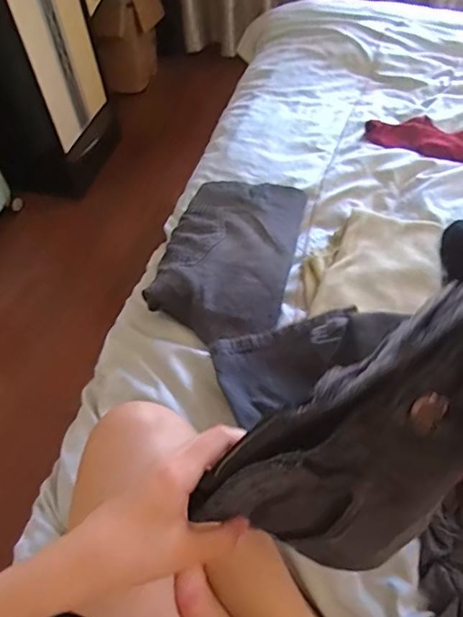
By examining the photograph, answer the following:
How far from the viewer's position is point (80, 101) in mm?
1488

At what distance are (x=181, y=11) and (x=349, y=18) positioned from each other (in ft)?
3.457

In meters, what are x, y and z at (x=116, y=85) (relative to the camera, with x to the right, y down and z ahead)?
(-0.428, -0.825, 1.841)

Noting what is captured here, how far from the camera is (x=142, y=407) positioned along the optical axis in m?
0.548

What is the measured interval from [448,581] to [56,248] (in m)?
1.302

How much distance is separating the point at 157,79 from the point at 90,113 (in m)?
0.589

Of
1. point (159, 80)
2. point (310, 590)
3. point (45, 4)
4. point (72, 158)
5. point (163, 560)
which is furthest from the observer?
point (159, 80)

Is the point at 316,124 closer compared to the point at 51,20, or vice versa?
the point at 316,124

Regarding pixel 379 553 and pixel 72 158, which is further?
pixel 72 158

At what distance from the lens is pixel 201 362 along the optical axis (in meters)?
0.629

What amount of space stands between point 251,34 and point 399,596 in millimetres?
1260

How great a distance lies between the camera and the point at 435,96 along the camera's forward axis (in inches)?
38.12

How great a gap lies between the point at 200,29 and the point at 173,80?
239mm

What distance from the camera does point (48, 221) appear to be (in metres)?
1.539

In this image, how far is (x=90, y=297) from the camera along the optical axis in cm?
138.9

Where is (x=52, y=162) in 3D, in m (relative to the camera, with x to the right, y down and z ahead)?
(-0.544, -0.441, 1.504)

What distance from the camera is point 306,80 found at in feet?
3.430

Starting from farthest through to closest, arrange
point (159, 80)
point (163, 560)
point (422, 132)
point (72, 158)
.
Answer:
point (159, 80)
point (72, 158)
point (422, 132)
point (163, 560)

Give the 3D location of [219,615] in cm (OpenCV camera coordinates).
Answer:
(-1.1, 29.7, 48.0)

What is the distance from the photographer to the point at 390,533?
0.347 meters

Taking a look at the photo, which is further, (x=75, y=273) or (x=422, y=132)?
(x=75, y=273)

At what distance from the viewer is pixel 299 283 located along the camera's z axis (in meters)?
0.722

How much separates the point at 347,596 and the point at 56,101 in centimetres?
141.0
